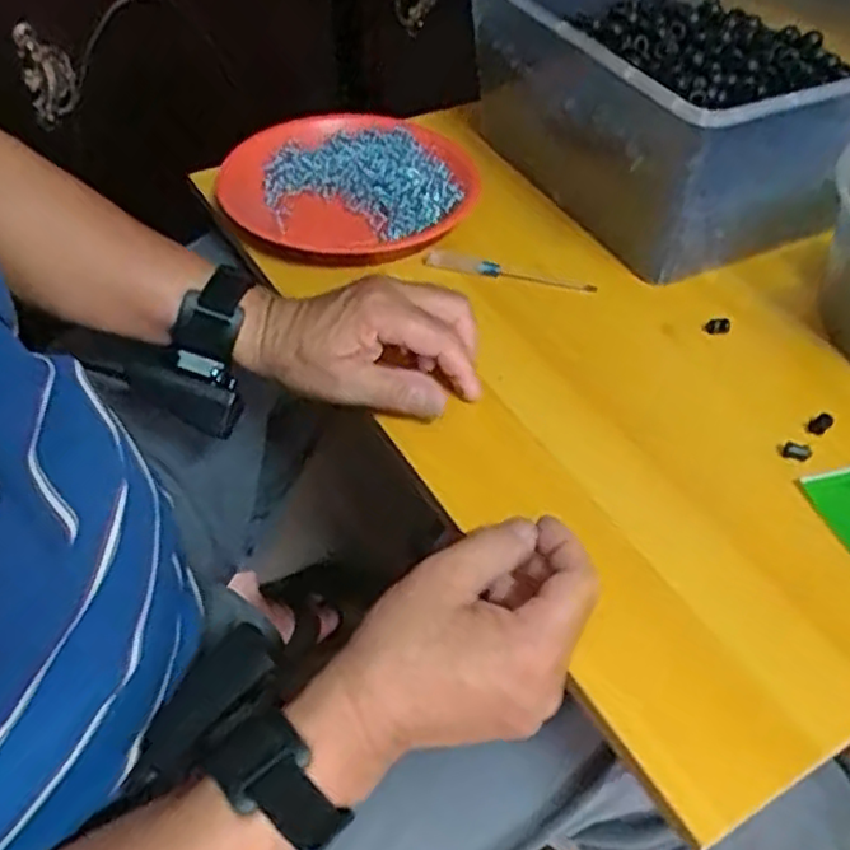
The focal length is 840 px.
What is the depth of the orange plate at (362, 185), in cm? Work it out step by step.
Opposite edges: (215, 185), (478, 185)
Physical size across the line of sight ≈ 21.3 cm
Size in pixels = 478 - 215 = 263 px
Depth = focal length * physical size / size in pixels = 840 * 21.3 / 263 = 68.0 cm
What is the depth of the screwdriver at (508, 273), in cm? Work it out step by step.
Opposite edges: (424, 256), (595, 292)
Physical size across the line of sight ≈ 13.1 cm
Size in pixels = sqrt((595 - 424)^2 + (292 - 256)^2) = 175 px
Depth = focal length * physical size / size in pixels = 840 * 13.1 / 175 = 62.9 cm
